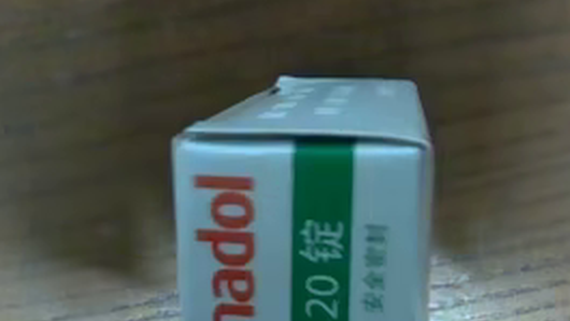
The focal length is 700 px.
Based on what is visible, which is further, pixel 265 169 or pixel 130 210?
pixel 130 210

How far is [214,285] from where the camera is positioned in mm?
62

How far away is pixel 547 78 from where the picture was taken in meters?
0.11

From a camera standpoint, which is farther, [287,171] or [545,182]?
[545,182]

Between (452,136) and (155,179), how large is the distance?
4.9 centimetres

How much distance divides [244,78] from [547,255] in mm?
59

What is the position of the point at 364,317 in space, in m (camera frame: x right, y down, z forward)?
(0.007, 0.014, 0.061)

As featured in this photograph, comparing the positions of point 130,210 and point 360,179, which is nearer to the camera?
point 360,179

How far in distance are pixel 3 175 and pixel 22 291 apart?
20 mm

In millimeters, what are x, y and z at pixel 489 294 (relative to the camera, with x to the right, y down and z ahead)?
(35, 23, 118)

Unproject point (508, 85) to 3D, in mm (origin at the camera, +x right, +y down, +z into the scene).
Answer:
(36, -12, 112)

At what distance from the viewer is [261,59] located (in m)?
0.11

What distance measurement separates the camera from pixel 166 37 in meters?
0.11

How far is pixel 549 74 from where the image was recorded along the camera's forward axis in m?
0.11

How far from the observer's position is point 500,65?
0.365 ft

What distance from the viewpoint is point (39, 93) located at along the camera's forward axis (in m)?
0.11

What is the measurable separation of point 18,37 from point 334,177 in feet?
0.24

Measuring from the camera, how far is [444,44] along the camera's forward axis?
0.363 feet

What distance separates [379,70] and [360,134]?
0.177 feet

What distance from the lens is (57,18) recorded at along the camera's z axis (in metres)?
0.11

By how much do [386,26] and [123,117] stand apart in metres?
0.04
